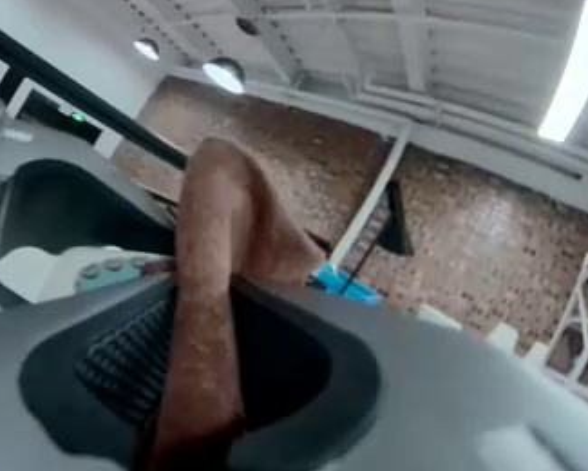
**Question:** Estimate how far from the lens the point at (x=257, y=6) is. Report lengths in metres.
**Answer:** 2.47

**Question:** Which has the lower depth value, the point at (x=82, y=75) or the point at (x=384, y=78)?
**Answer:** point at (x=384, y=78)

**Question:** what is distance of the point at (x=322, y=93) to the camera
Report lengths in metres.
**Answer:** 3.53

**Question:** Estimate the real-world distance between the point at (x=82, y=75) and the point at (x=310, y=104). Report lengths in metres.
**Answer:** 4.29

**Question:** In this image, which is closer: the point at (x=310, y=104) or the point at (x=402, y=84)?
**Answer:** point at (x=402, y=84)

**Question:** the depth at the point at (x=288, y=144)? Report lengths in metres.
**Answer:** 3.65

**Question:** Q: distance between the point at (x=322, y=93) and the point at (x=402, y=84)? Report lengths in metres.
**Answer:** 1.17

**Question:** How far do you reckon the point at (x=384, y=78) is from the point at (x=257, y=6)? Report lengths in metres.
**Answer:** 1.74

